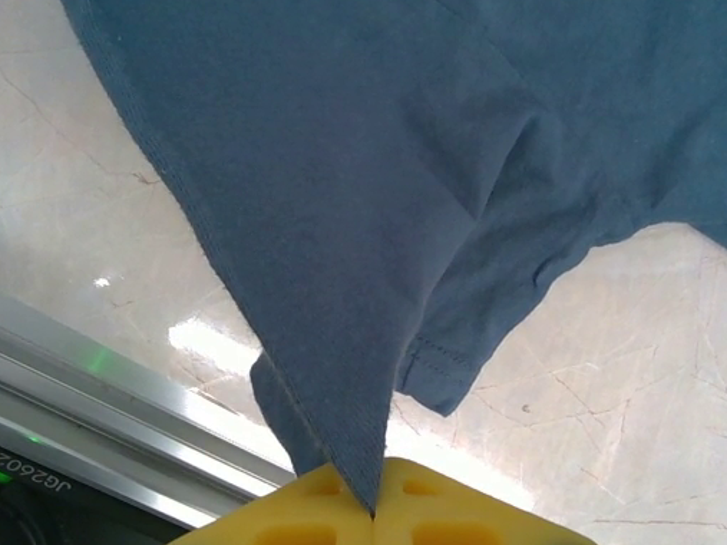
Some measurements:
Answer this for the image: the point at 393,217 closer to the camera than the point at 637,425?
yep
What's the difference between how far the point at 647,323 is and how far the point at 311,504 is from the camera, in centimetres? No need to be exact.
13 cm
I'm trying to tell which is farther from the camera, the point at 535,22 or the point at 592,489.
the point at 592,489
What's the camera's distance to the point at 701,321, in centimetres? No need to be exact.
21 cm
